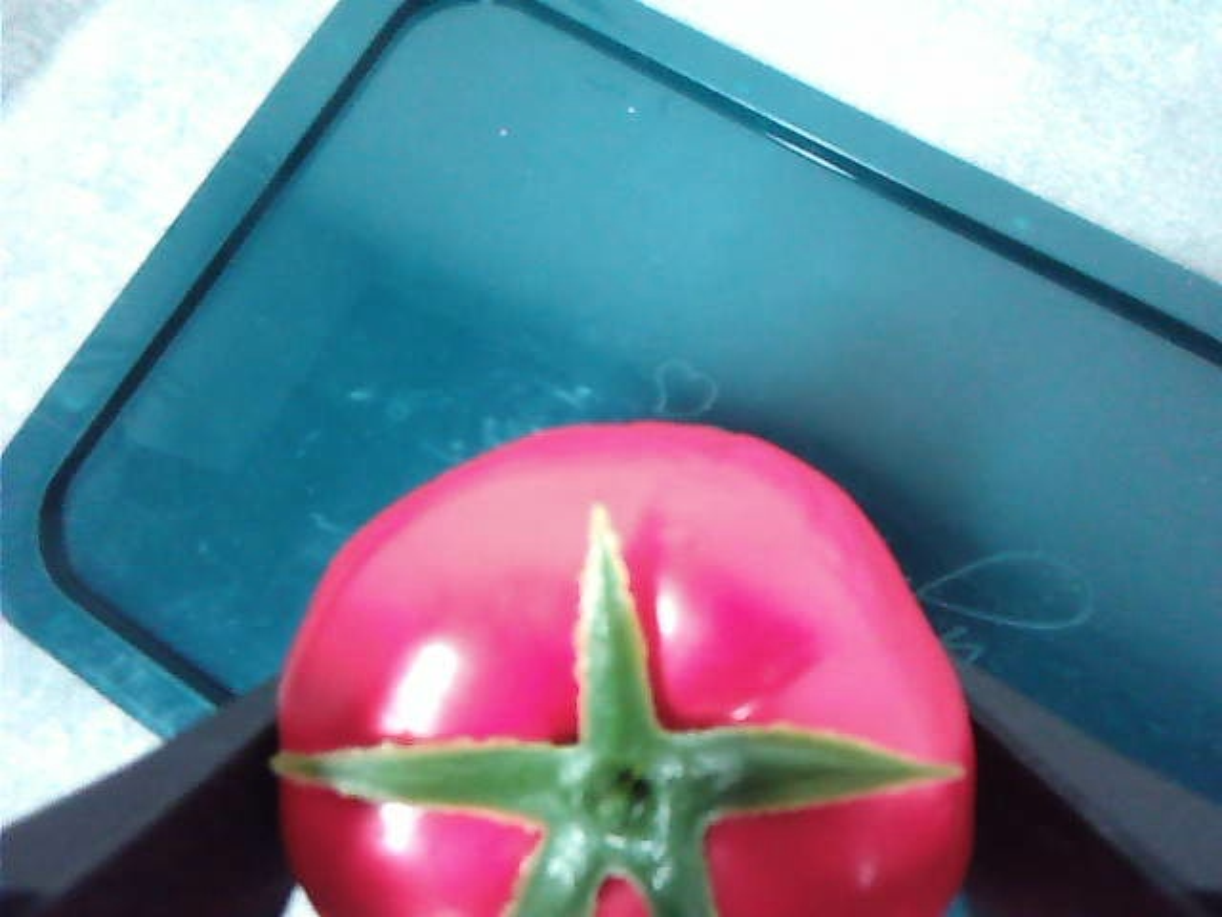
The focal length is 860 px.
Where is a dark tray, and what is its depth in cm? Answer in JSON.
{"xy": [499, 220], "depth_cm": 16.1}
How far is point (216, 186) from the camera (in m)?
0.165
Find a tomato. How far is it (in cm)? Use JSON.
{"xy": [783, 629], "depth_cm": 7.4}
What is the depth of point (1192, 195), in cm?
15.4
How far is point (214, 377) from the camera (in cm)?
16.0
